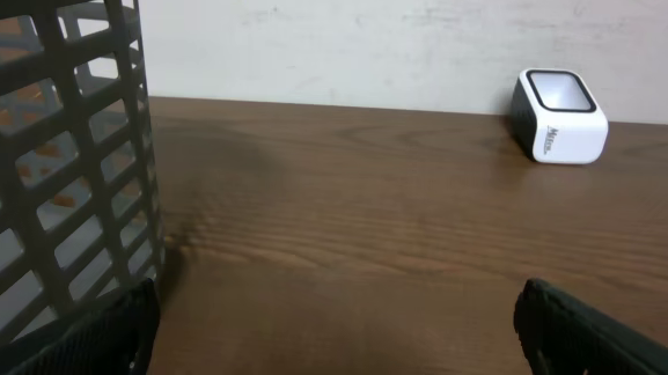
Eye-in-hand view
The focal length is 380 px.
> how far from the small box at (557,116) are the gripper tips right now
44.2 centimeters.
